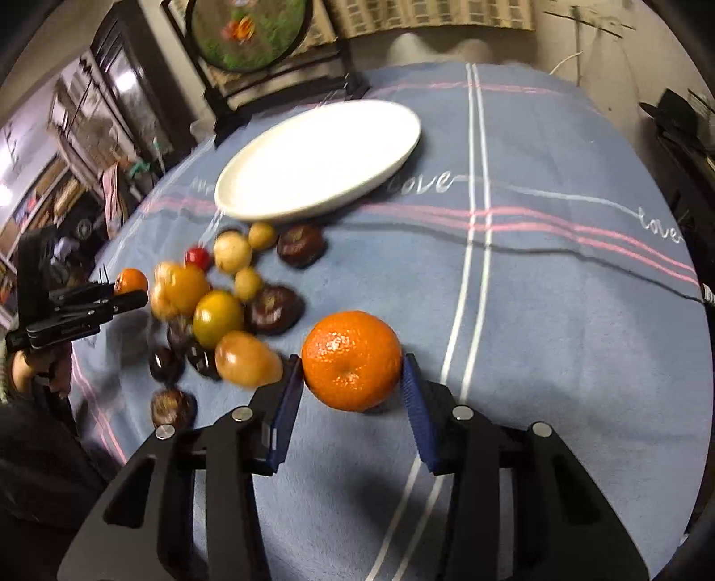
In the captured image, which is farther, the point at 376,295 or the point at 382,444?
the point at 376,295

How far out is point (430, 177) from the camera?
0.774 ft

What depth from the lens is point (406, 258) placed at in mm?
190

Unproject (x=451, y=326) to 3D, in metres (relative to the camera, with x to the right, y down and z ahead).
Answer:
(0.057, 0.021, 0.154)

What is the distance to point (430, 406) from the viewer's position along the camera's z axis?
8.0cm

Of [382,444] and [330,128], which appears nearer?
[382,444]

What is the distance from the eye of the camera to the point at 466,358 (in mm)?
141

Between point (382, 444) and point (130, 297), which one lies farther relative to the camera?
point (130, 297)

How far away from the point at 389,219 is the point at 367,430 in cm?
15.9

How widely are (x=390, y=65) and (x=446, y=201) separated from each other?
105.0 centimetres

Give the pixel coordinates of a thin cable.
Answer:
(581, 255)

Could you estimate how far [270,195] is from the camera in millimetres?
297

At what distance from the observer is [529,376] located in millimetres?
123

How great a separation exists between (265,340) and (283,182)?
0.204 m

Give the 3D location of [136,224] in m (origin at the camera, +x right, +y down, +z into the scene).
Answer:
(-0.462, -0.143, 0.436)

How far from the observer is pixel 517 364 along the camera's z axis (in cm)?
12.9

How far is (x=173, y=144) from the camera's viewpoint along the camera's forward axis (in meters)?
1.239

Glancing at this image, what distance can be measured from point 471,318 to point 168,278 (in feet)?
0.713
